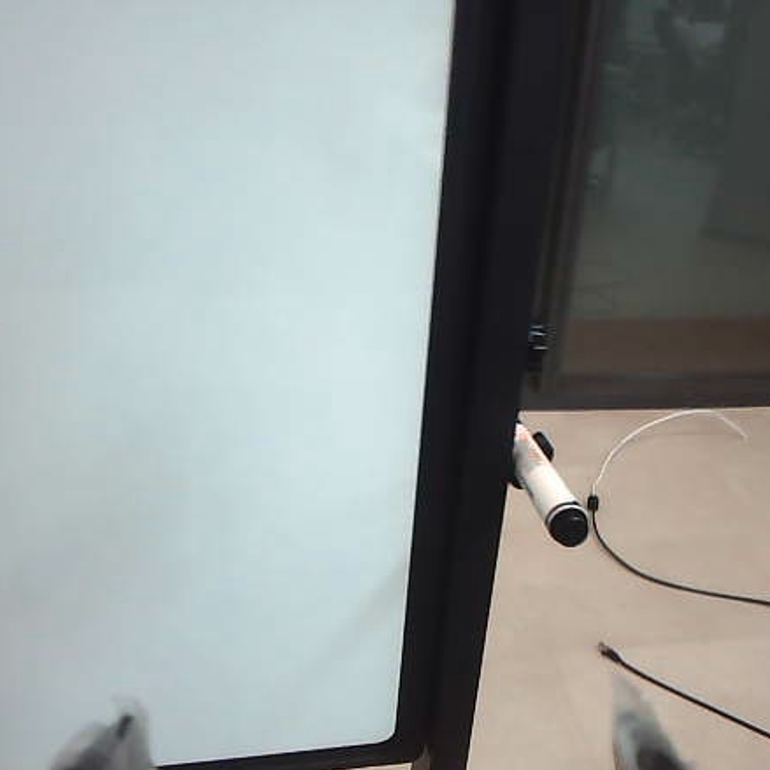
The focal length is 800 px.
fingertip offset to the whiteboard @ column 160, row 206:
Left 9 centimeters; up 0 centimeters; forward 20 centimeters
